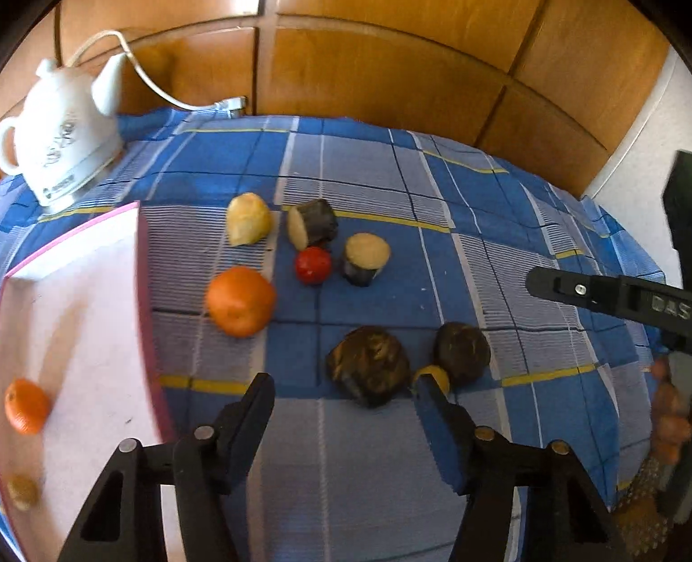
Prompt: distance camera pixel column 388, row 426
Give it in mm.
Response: 150 millimeters

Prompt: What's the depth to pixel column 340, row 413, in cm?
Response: 15.0 centimeters

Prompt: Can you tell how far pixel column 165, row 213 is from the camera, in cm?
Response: 20.7 centimeters

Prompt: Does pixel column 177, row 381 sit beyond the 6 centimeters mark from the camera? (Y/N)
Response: Y

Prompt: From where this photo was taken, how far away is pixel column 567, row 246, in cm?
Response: 28.9 centimeters

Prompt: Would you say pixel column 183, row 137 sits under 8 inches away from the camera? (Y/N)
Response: N

